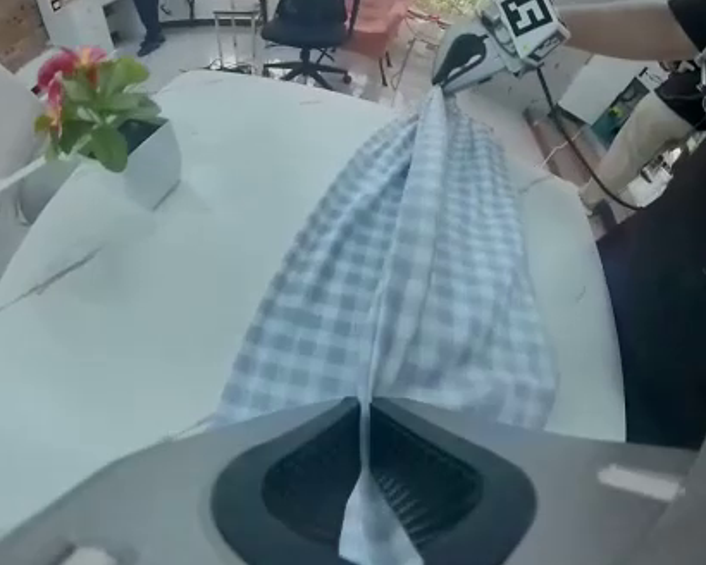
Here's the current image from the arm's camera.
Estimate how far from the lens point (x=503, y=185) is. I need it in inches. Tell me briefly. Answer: 11.4 in.
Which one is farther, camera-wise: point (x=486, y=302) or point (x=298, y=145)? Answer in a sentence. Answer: The more distant is point (x=298, y=145).
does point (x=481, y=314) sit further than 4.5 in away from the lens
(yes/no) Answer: Yes
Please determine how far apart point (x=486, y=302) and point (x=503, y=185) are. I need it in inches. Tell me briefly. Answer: Straight line: 7.1 in.
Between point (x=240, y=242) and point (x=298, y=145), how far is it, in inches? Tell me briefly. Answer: 5.4 in or so.
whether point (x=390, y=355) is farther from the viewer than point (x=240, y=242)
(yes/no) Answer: No
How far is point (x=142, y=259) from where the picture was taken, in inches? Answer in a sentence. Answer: I'd estimate 7.3 in.
